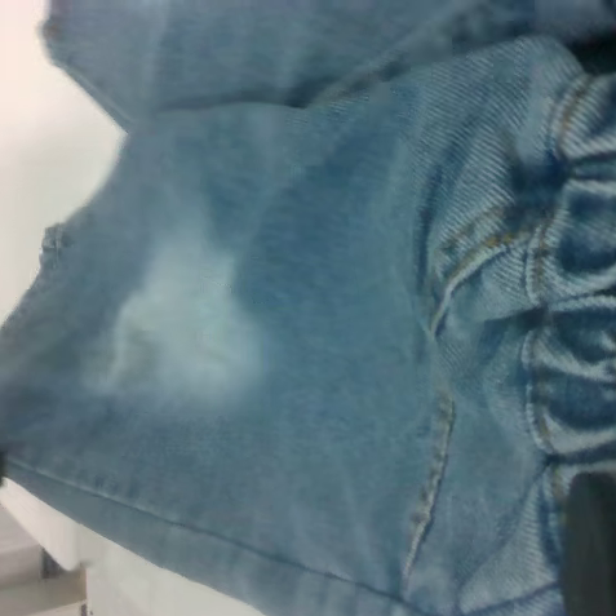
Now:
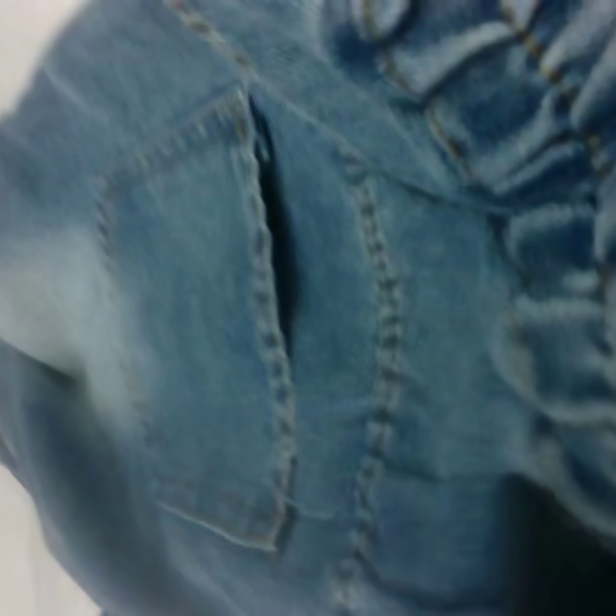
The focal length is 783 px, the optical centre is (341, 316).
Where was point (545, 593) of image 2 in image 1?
on the gripper
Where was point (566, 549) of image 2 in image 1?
on the gripper
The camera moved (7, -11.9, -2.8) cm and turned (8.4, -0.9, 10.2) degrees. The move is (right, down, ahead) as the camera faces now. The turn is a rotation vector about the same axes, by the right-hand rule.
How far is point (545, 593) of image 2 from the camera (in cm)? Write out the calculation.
In image 1: it moves with the camera, so can't triangulate
Depth ≈ 8.8 cm
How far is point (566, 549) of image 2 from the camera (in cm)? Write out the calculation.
In image 1: it moves with the camera, so can't triangulate
Depth ≈ 9.7 cm
